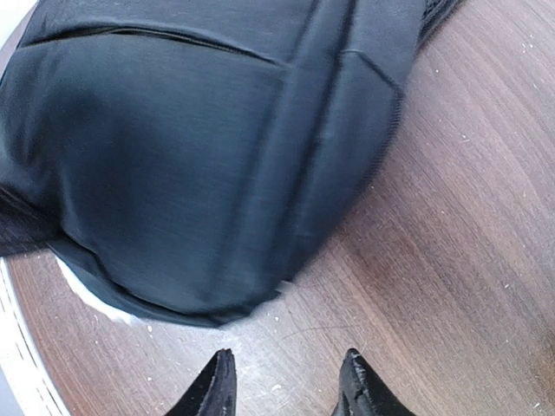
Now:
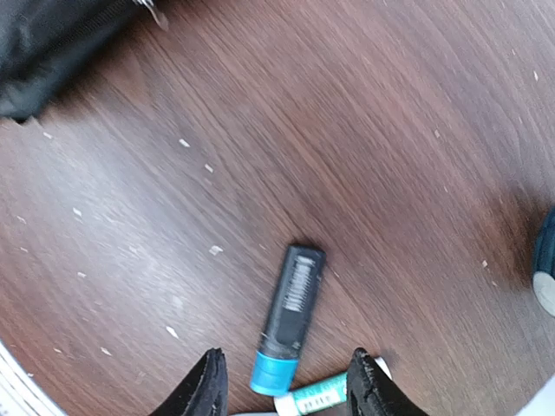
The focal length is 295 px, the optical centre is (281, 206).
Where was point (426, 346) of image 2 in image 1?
out of view
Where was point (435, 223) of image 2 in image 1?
[491, 373]
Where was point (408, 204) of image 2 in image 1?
[465, 358]
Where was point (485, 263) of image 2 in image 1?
[537, 404]
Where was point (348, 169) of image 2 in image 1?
[411, 328]
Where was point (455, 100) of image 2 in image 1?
[529, 244]
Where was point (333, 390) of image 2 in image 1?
out of view
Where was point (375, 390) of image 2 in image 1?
on the gripper
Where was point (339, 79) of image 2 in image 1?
[412, 236]
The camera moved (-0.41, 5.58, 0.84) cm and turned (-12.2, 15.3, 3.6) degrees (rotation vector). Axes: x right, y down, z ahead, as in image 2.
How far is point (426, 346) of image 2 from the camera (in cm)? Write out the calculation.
In image 1: out of view, so can't triangulate
Depth by eye ≈ 19.0 cm
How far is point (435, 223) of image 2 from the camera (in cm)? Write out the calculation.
In image 1: (491, 373)
Lens distortion: too large to triangulate
Depth by eye ≈ 18.0 cm
